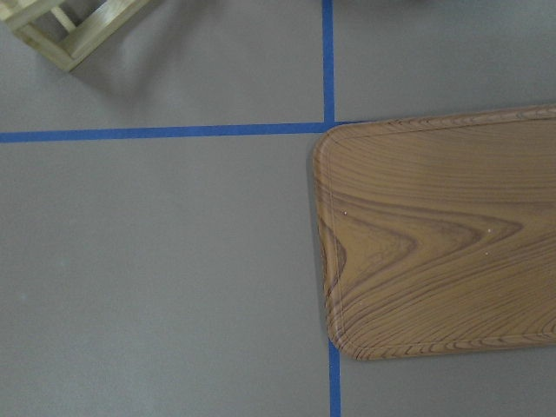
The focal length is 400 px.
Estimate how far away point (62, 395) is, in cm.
39.7
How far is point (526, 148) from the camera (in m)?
0.37
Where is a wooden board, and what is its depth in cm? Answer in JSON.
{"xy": [437, 206], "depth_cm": 36.9}
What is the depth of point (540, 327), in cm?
36.3
